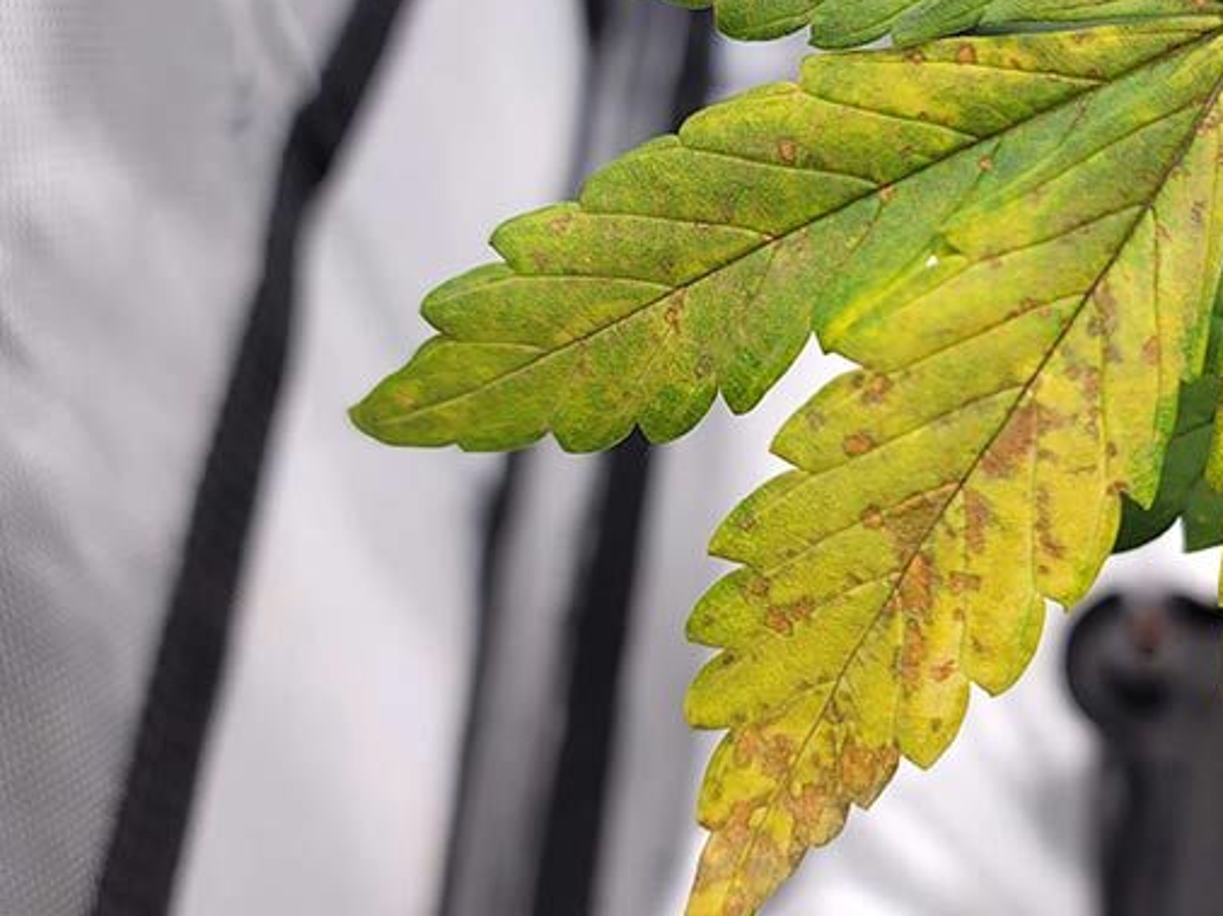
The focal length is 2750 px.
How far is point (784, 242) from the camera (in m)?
0.266
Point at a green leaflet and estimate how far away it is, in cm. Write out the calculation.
Pixel: (728, 238)
Edges: (373, 433), (1214, 20)
Size in the image = √((1214 - 373)² + (433 - 20)²) = 937 px
Actual size ≈ 9.0 cm
Depth = focal length · actual size / size in the image = 2750 · 9.0 / 937 = 26.4 cm
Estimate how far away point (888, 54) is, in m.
0.263
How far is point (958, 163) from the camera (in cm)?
26.7
